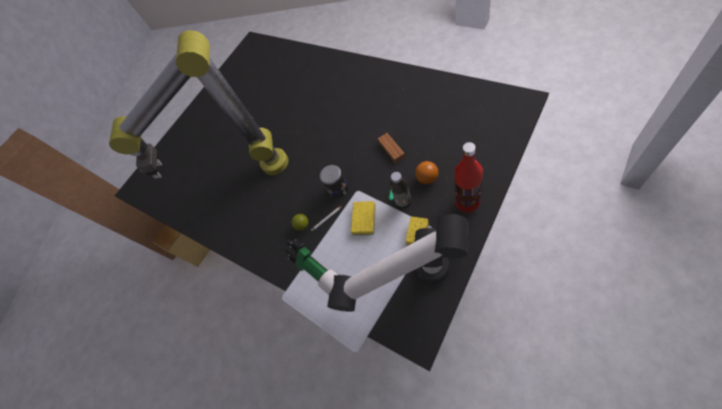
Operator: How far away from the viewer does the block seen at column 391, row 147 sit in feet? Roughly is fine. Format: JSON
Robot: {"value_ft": 4}
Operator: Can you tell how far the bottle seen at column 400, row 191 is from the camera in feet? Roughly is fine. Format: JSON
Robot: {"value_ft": 4}
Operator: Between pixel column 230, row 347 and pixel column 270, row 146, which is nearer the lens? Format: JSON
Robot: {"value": "pixel column 270, row 146"}
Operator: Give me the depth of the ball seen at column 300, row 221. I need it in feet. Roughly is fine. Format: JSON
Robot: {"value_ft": 4}
